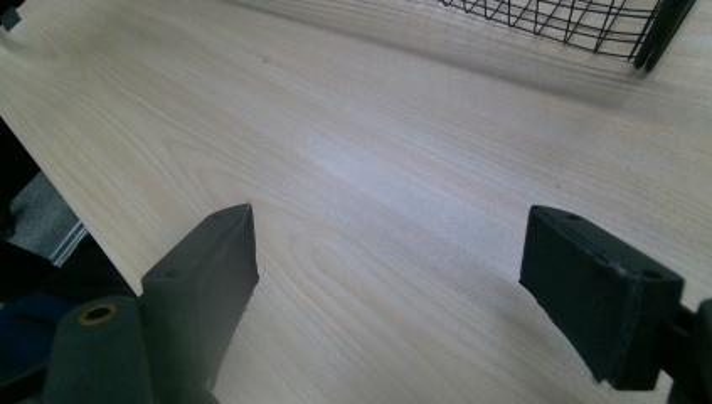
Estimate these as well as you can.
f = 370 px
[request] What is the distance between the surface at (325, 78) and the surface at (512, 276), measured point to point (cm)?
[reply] 14.3 cm.
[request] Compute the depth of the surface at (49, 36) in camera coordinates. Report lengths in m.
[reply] 0.362 m.
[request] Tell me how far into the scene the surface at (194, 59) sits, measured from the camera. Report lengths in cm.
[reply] 26.0 cm.
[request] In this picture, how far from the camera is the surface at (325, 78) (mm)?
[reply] 208 mm.
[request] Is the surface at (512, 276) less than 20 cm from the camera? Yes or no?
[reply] Yes.
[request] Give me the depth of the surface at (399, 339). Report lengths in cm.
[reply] 13.9 cm.
